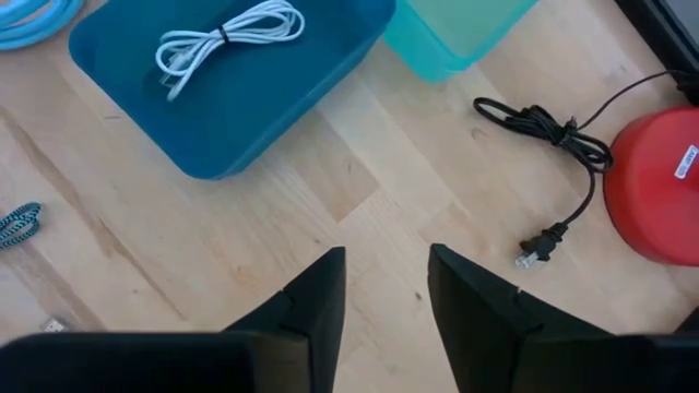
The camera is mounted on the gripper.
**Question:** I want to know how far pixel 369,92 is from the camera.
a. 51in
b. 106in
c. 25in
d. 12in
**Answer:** d.

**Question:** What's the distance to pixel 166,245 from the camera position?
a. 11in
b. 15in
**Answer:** a.

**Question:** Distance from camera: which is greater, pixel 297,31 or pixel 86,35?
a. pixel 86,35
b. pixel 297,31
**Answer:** b.

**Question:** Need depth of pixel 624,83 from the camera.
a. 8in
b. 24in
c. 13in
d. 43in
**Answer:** c.

